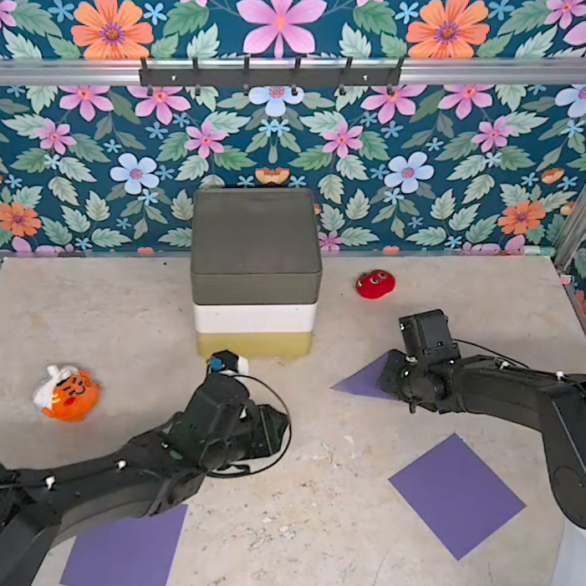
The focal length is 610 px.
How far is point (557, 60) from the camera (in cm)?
95.5
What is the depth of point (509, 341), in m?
1.084
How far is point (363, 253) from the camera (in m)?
1.260
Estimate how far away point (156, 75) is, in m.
0.939
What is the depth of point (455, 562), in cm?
85.4
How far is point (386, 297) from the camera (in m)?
1.152
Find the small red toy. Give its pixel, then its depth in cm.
(374, 285), 113.8 cm
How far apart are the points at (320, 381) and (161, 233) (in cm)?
43.7
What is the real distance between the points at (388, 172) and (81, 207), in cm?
58.1
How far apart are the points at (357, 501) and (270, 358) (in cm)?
28.4
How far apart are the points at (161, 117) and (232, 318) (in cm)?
36.0
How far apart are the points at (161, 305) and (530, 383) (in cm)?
69.1
